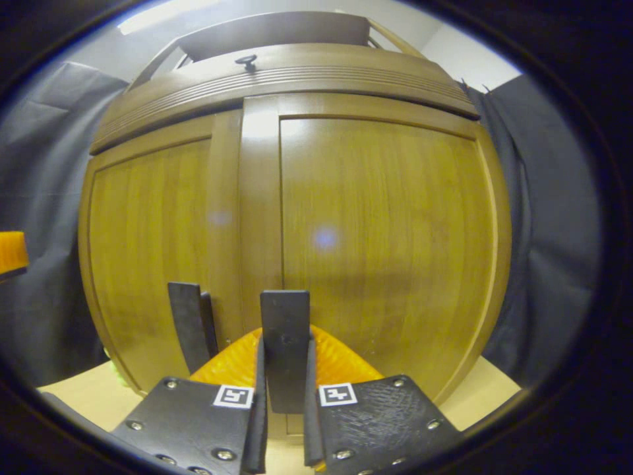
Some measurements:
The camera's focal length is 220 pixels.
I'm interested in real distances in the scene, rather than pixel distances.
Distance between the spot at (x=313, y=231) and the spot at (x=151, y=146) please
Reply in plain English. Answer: Straight line: 8 in.
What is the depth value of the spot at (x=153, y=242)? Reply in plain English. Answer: The spot at (x=153, y=242) sits about 6 in away.
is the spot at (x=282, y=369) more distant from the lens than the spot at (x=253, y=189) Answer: No
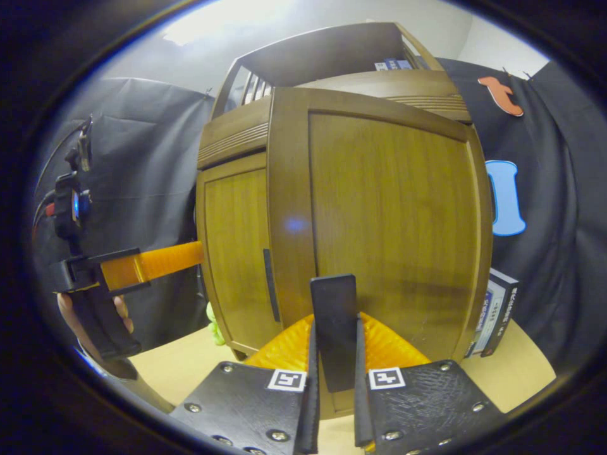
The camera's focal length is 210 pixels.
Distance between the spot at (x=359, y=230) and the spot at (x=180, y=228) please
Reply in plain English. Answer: Straight line: 28 in.
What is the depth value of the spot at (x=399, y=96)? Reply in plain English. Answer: The spot at (x=399, y=96) sits about 9 in away.
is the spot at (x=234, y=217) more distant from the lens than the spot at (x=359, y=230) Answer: Yes
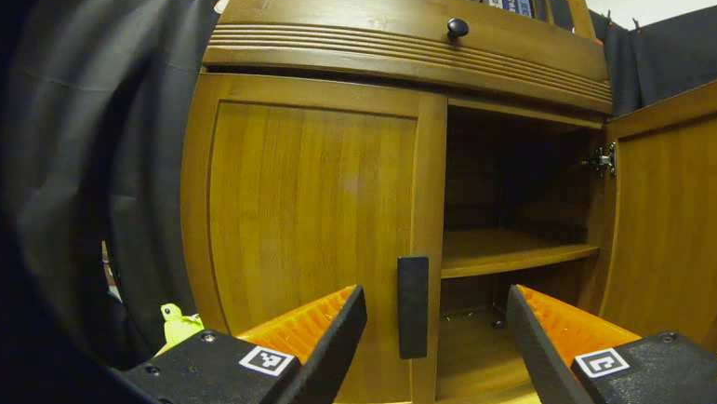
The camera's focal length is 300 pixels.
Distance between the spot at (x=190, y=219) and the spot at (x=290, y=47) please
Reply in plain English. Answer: Straight line: 9 in.
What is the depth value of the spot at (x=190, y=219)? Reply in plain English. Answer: The spot at (x=190, y=219) sits about 10 in away.
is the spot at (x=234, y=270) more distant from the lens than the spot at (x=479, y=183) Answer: No
